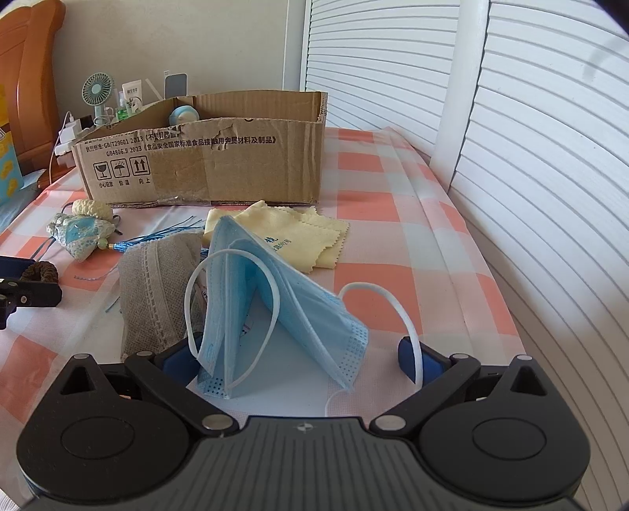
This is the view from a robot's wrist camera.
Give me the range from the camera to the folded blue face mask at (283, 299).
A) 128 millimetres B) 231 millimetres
A)
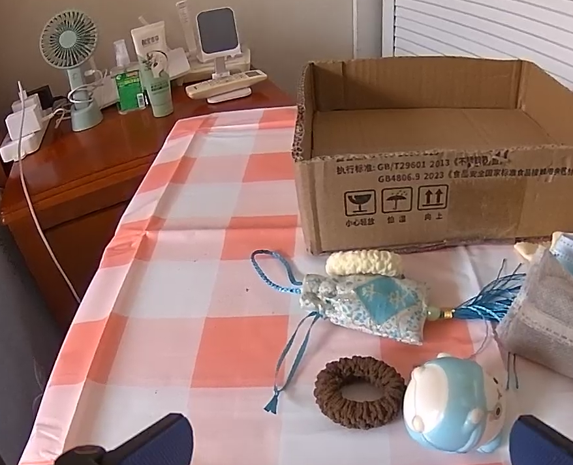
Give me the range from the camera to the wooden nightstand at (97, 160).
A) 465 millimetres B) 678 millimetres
B)
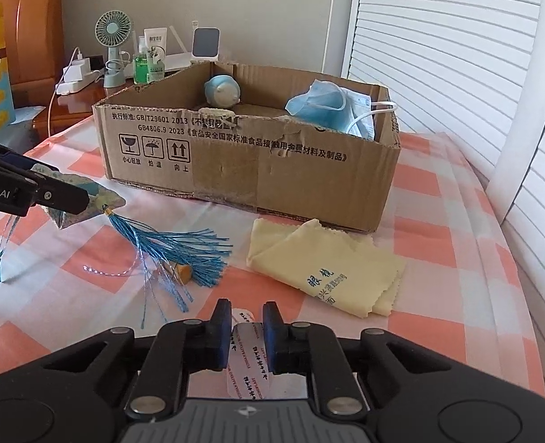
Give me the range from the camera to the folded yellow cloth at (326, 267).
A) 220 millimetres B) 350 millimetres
A)
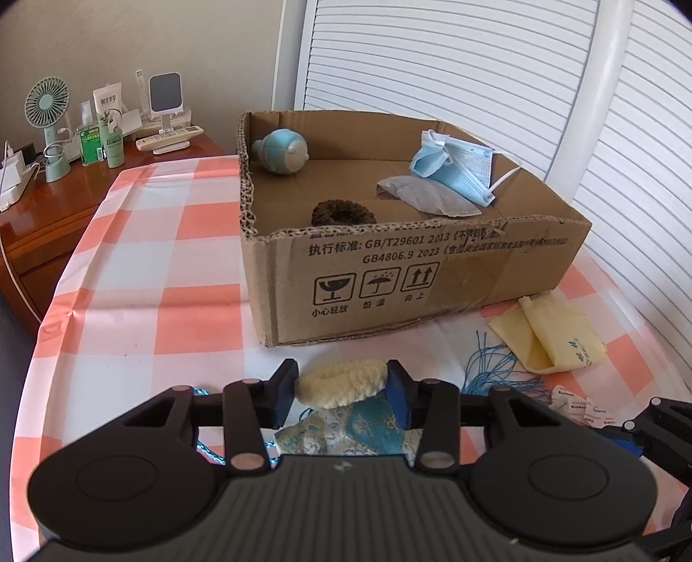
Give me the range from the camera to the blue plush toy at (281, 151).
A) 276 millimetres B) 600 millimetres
A)
